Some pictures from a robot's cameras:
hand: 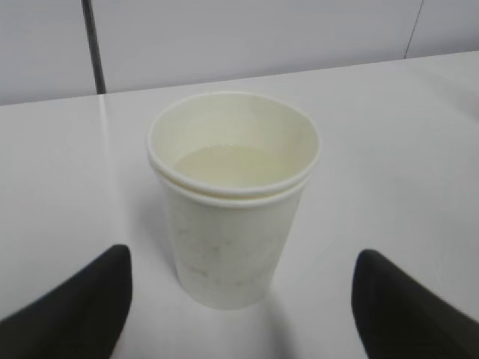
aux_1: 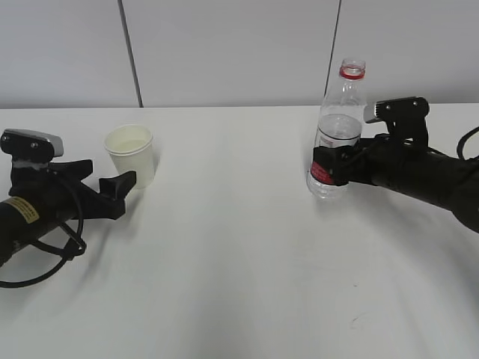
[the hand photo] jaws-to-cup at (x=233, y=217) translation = 0.4 cm to the left; 1.2 cm up; 1.1 cm forward.
